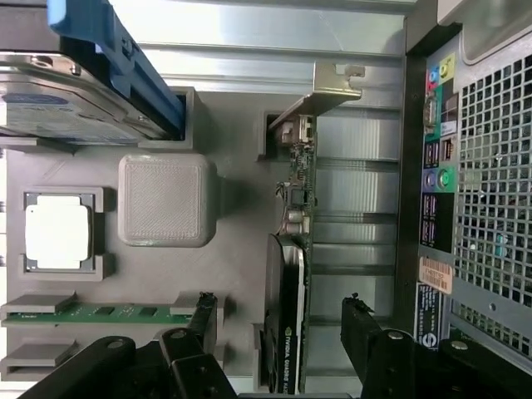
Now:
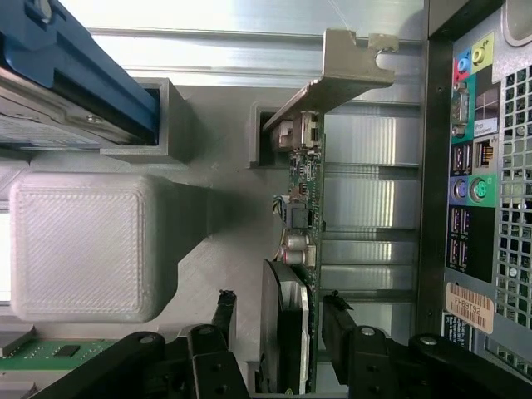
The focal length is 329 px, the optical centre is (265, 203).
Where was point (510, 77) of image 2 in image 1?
[465, 89]
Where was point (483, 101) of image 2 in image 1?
[447, 107]
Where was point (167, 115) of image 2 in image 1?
[192, 116]
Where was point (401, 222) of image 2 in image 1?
[384, 207]
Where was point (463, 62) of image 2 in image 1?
[433, 75]
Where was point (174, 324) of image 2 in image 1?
[192, 290]
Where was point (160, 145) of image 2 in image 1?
[187, 140]
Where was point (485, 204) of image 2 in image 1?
[448, 190]
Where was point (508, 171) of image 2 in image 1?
[463, 163]
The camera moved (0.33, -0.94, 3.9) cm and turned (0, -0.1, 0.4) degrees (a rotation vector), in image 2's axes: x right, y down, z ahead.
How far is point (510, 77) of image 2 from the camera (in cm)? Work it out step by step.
Match in image 1: (465, 89)
Lens distortion: small
With the camera's turn undone = (465, 89) rotated by (0, 0.1, -0.4) degrees = (465, 87)
Parallax in x = 465 - 510 = -45 px
Pixels from centre = 465 - 265 = 200 px
Depth = (focal length * move right - pixels from centre * move ahead) / parallax = (329 * 0.33 - 200 * 3.9) / (-45) = (108.57 - 780) / (-45) = -671.43 / (-45) = 14.9 cm
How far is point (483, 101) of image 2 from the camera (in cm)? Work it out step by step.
Match in image 1: (447, 107)
Lens distortion: small
With the camera's turn undone = (447, 107) rotated by (0, 0.1, -0.4) degrees = (447, 106)
Parallax in x = 447 - 483 = -36 px
Pixels from centre = 447 - 265 = 182 px
Depth = (focal length * move right - pixels from centre * move ahead) / parallax = (329 * 0.33 - 182 * 3.9) / (-36) = (108.57 - 709.8) / (-36) = -601.23 / (-36) = 16.7 cm
